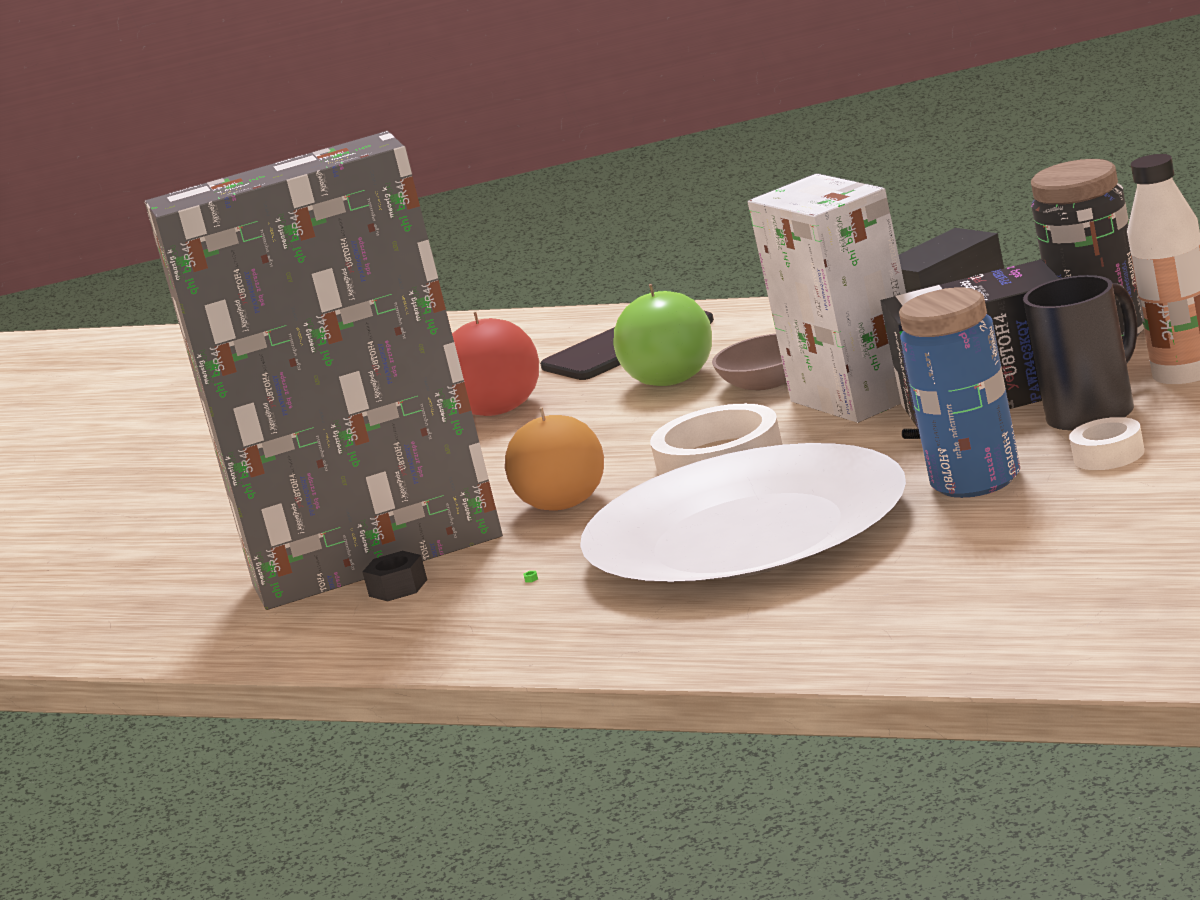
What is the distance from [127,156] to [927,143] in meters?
1.402

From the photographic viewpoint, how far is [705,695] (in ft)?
6.951

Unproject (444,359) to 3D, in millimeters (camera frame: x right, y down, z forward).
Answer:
(-113, -66, 2405)

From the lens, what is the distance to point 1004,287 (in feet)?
8.072

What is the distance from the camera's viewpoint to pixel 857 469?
7.813 feet

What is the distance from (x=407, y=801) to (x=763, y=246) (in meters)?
1.158

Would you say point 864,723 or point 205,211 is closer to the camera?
point 864,723

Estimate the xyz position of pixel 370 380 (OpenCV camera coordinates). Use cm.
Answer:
(-16.7, -5.0, 239.5)

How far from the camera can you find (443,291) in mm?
5239

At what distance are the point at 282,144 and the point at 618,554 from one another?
3523 millimetres

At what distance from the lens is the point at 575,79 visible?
5.756 metres

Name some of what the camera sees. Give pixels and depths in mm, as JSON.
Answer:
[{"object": "box", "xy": [325, 366], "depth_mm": 2383}, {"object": "plate", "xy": [743, 512], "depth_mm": 2383}]

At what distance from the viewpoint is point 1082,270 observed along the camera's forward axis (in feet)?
8.250

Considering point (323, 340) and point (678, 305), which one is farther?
point (678, 305)

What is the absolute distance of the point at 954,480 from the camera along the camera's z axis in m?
2.318

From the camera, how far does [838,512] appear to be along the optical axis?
2343 millimetres

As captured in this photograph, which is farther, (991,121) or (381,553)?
(991,121)

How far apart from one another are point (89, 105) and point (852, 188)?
11.195 feet
